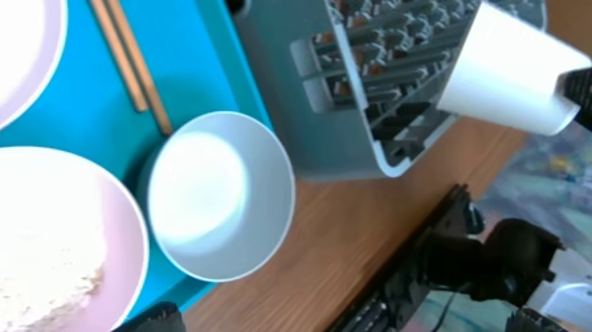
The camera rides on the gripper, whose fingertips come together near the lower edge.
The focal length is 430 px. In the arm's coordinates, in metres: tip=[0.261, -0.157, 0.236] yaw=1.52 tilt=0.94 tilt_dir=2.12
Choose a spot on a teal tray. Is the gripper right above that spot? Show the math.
Teal tray: pixel (82, 119)
Where the gripper would land: (48, 232)
Offset right in the picture ≈ 0.021 m
Offset up in the picture ≈ 0.069 m
Picture right, in the arm's axes = (cos(yaw), sin(yaw)) = (cos(1.52), sin(1.52)) = (0.051, 0.999)
Picture up, in the arm's axes = (-sin(yaw), cos(yaw)) = (-0.999, 0.051)
Move = offset right · picture right + offset up · picture up = 0.021 · (0.051, 0.999) + 0.069 · (-0.999, 0.051) = (-0.068, 0.024) m
Target = tip + move = (0.261, -0.157) + (-0.068, 0.024) = (0.193, -0.133) m
Length of the move = √((-0.068)² + 0.024²) = 0.072 m
Lined up (within 0.02 m)? 0.072 ≥ 0.02, so no
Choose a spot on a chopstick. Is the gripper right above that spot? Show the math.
Chopstick: pixel (114, 20)
Where the gripper would land: (48, 232)
Offset right in the picture ≈ 0.037 m
Offset up in the picture ≈ 0.137 m
Picture right, in the arm's axes = (cos(yaw), sin(yaw)) = (cos(1.52), sin(1.52)) = (0.051, 0.999)
Picture up, in the arm's axes = (-sin(yaw), cos(yaw)) = (-0.999, 0.051)
Move = offset right · picture right + offset up · picture up = 0.037 · (0.051, 0.999) + 0.137 · (-0.999, 0.051) = (-0.135, 0.044) m
Target = tip + move = (0.261, -0.157) + (-0.135, 0.044) = (0.126, -0.113) m
Length of the move = √((-0.135)² + 0.044²) = 0.142 m
Lined up (within 0.02 m)? 0.142 ≥ 0.02, so no
